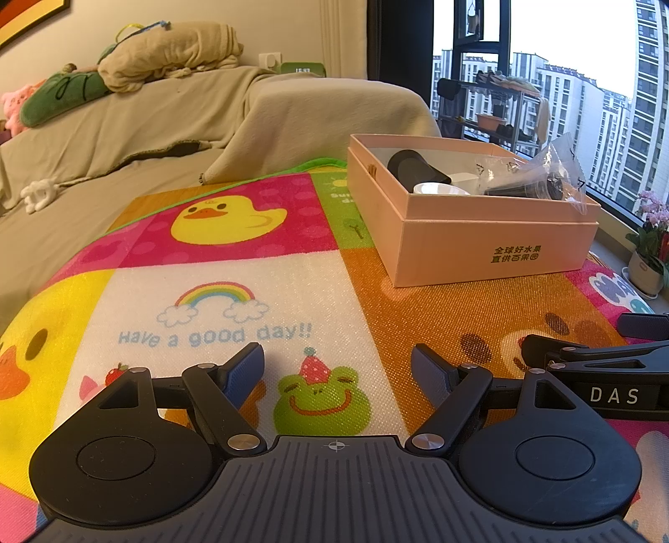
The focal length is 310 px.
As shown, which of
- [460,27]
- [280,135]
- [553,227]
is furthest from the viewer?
[460,27]

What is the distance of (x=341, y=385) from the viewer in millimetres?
151

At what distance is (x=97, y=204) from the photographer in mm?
547

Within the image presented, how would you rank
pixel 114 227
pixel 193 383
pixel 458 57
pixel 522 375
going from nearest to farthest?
pixel 193 383 < pixel 522 375 < pixel 114 227 < pixel 458 57

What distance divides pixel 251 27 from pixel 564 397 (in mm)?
1323

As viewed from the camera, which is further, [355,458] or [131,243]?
[131,243]

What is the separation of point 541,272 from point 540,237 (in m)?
0.040

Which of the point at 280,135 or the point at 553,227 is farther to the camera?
the point at 280,135

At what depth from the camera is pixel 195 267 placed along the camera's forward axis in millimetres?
230

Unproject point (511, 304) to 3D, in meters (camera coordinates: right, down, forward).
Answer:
(0.127, 0.020, 0.199)

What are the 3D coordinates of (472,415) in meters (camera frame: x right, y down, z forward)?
(0.035, 0.036, 0.070)

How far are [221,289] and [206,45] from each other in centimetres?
94.5

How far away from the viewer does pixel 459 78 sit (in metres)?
2.483

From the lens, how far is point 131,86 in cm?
69.9

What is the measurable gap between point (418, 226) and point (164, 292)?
0.181 meters

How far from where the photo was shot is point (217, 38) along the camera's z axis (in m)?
0.721

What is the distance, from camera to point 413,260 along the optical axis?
0.199 m

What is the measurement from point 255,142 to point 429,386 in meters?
0.389

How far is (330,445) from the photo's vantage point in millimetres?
61

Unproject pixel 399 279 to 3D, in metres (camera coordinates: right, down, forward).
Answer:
(0.044, 0.002, 0.208)

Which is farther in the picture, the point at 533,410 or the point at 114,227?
the point at 114,227

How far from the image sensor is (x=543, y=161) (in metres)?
0.202

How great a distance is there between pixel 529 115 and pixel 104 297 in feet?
8.035
